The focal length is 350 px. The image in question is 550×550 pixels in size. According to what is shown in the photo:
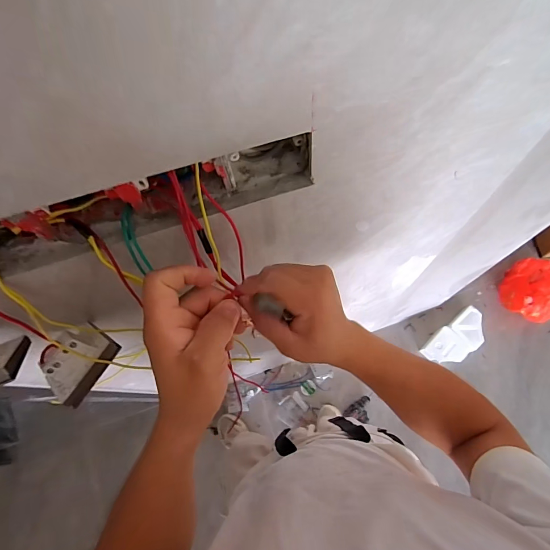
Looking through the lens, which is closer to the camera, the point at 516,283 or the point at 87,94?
the point at 87,94

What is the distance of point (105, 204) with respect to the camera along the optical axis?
0.371 m

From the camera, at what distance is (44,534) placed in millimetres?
1480

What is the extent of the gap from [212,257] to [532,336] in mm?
1700

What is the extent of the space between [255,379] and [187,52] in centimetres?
140.5

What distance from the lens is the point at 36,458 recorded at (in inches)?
59.52

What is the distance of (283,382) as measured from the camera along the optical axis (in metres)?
1.476

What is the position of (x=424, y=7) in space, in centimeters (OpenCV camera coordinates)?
(9.3, -16.1, 22.2)

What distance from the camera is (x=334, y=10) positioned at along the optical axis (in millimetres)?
208

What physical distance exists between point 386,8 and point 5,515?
81.31 inches

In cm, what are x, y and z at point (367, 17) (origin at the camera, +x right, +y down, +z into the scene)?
(5.6, -14.7, 21.5)

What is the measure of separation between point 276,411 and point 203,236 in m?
1.294

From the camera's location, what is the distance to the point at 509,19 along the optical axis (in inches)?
9.67

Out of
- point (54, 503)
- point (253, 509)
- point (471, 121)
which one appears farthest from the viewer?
point (54, 503)

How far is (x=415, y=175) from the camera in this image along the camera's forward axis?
394 millimetres

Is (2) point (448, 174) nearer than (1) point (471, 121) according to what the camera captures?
No

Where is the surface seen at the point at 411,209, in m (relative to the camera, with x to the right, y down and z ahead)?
(0.191, -0.088, 0.471)

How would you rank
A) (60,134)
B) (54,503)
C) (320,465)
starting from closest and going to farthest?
(60,134) < (320,465) < (54,503)

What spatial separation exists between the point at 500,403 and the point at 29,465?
2072mm

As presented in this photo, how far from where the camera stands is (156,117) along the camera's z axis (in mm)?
241

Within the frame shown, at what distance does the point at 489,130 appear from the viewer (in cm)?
35.8

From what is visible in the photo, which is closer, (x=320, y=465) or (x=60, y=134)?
(x=60, y=134)

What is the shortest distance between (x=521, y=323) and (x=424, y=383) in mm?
1501
